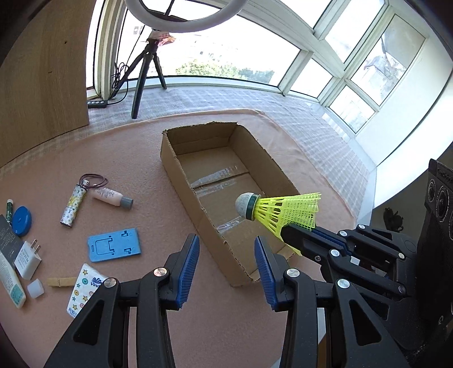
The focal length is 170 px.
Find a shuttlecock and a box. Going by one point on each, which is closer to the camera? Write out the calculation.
Shuttlecock: pixel (282, 212), depth: about 13.6 cm
Box: pixel (181, 176), depth: about 22.3 cm
Depths: 13.6 < 22.3
Answer: shuttlecock
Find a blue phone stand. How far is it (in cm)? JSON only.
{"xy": [114, 249], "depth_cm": 18.5}
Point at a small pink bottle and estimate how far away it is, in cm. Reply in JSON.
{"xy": [111, 197], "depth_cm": 20.9}
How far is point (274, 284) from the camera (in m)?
0.07
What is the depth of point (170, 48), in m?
0.39
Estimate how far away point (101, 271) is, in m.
0.17
